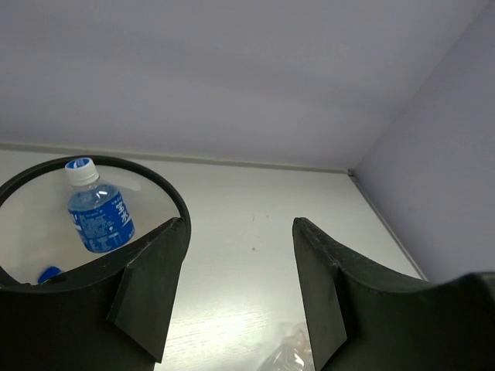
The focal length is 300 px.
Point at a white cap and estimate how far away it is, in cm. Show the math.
Pixel: (81, 171)
Opposite edges: (76, 158), (86, 184)
Apparent size = √((86 - 76)² + (184 - 158)²) = 28 px
True size ≈ 3.3 cm
Depth = focal length · true size / apparent size = 300 · 3.3 / 28 = 35.4 cm
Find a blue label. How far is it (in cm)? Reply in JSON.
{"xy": [105, 227], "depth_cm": 34.1}
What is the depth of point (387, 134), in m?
1.008
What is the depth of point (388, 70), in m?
0.836
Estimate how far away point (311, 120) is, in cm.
89.0
